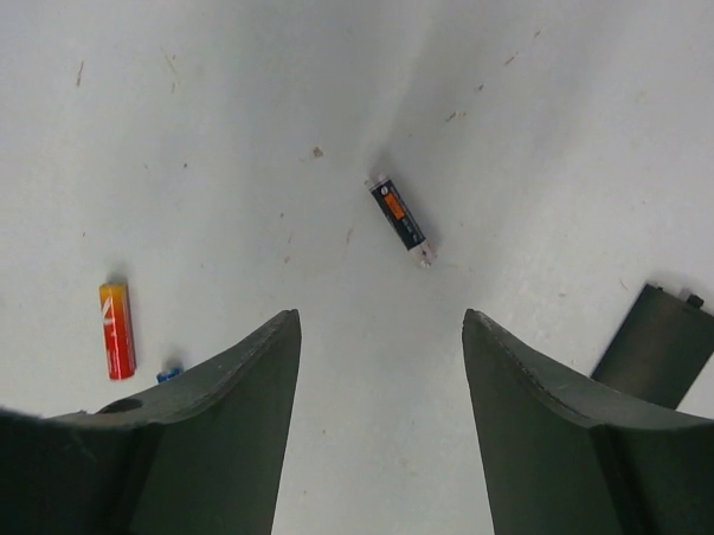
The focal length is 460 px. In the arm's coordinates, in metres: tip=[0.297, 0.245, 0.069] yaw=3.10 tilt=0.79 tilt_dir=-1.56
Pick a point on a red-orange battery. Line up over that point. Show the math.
Red-orange battery: pixel (114, 295)
Where the gripper would land: (389, 293)
Error right in the picture ≈ -0.120 m
Error up in the picture ≈ 0.000 m
Picture right, in the arm's axes = (cos(yaw), sin(yaw)) = (cos(3.10), sin(3.10)) = (-0.999, 0.042)
Picture up, in the arm's axes = (-sin(yaw), cos(yaw)) = (-0.042, -0.999)
Move = error right × picture right + error up × picture up = -0.120 × (-0.999, 0.042) + 0.000 × (-0.042, -0.999) = (0.120, -0.005) m
Target = tip + move = (0.297, 0.245) + (0.120, -0.005) = (0.417, 0.240) m
Length of the move = √(0.120² + (-0.005)²) = 0.120 m
Lined up before the move (within 0.02 m)? 0.120 ≥ 0.02, so no
